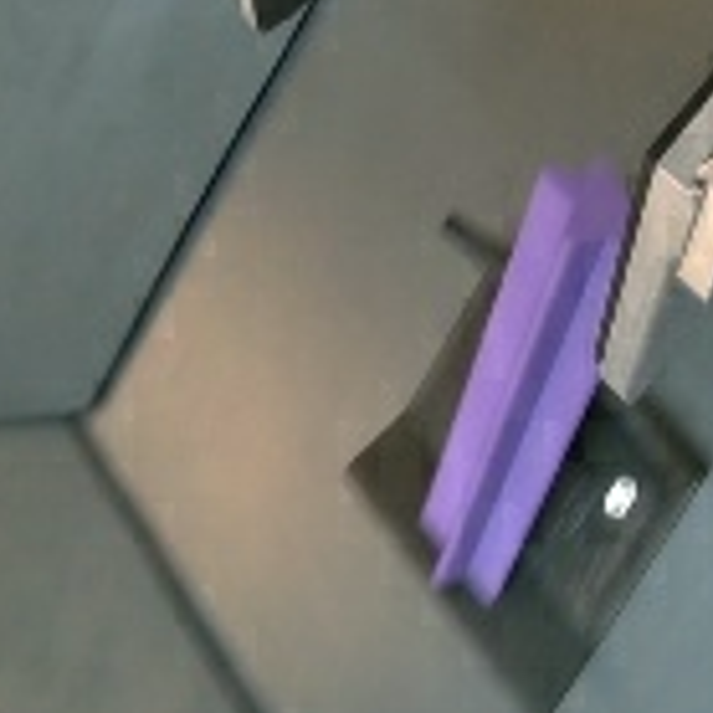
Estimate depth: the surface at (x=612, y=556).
34.6 cm
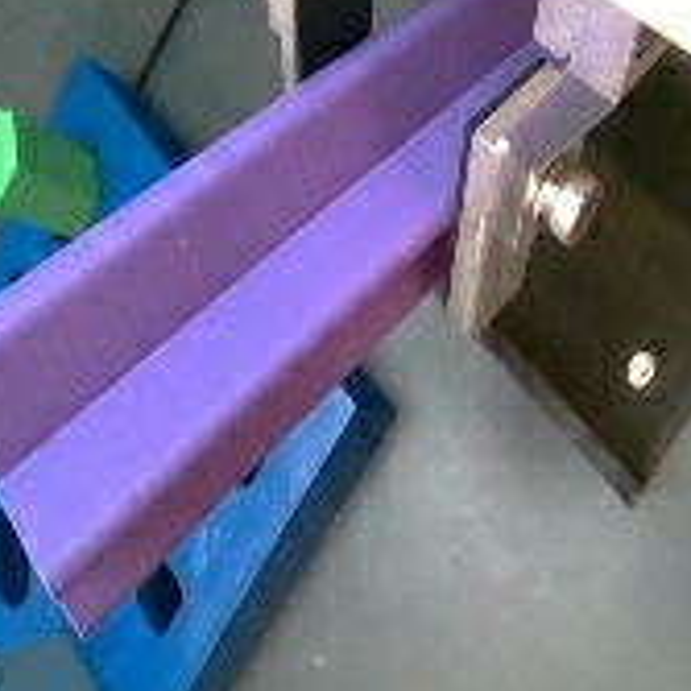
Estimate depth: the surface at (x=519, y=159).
10.9 cm
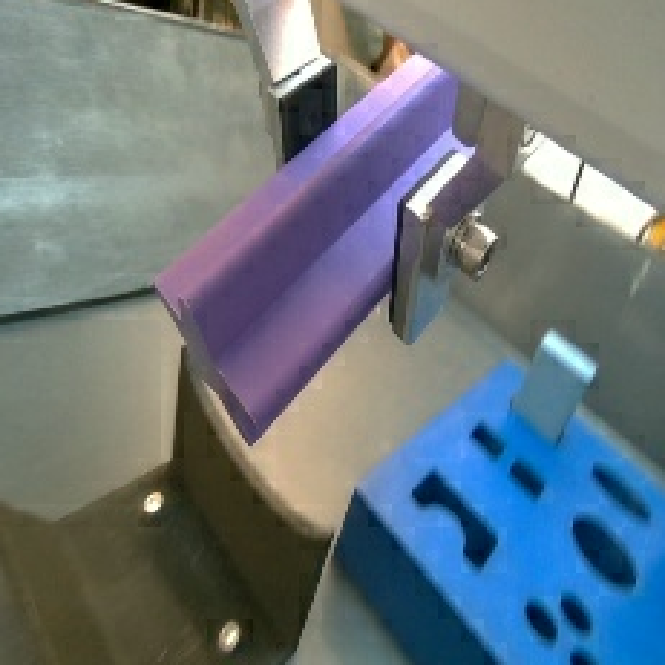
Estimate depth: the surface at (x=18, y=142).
35.5 cm
